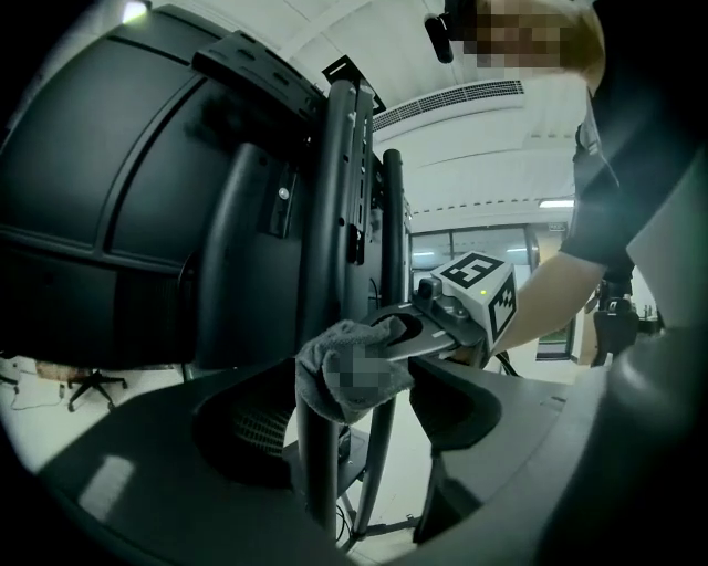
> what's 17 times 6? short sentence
17 times 6 is 102.
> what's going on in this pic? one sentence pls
A person is using a hand-held gripper with black-and-white markers to hold a grey cloth against a black pole of a stand in a bright indoor room.
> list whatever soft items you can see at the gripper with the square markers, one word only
Cloth
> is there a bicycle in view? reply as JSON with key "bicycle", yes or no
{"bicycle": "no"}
> Which one is farther, camera-wise: pixel <487, 300> or the TV stand at <333, 222>? Reply in plain English.
The TV stand at <333, 222> is more distant.
> Give me the depth of pixel <202, 247>. Reply in plain English.
It's 155 mm away.
